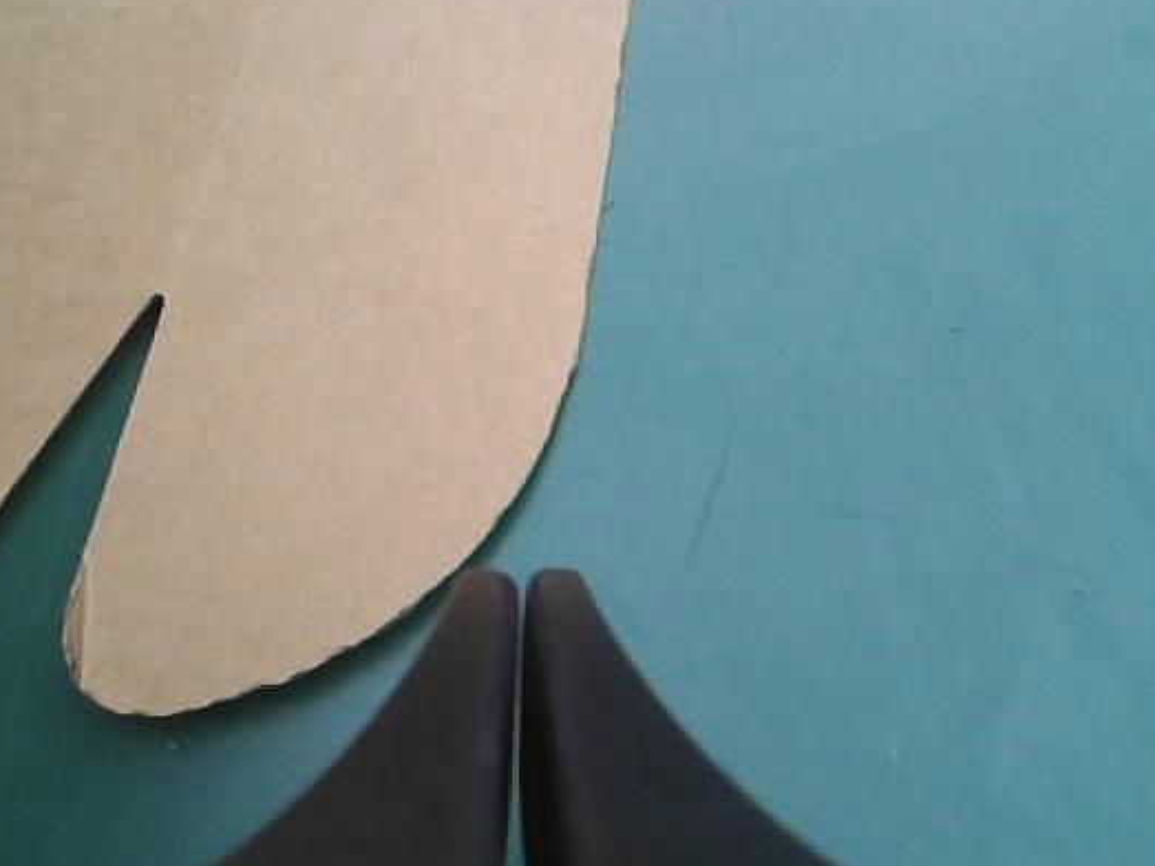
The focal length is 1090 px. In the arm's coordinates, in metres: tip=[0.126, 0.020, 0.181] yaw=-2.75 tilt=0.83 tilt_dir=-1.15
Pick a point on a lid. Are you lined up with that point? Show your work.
Lid: at (354, 328)
Where the gripper would land, going straight down: (520, 760)
Error right in the picture ≈ -0.039 m
Error up in the picture ≈ 0.094 m
Picture right, in the arm's axes = (cos(yaw), sin(yaw)) = (cos(-2.75), sin(-2.75)) = (-0.924, -0.382)
Picture up, in the arm's axes = (-sin(yaw), cos(yaw)) = (0.382, -0.924)
Move = error right × picture right + error up × picture up = -0.039 × (-0.924, -0.382) + 0.094 × (0.382, -0.924) = (0.072, -0.072) m
New position = tip + move = (0.126, 0.020) + (0.072, -0.072) = (0.198, -0.052) m
Distance to move = √(0.072² + (-0.072)²) = 0.102 m
Lined up (within 0.02 m)? 0.102 ≥ 0.02, so no
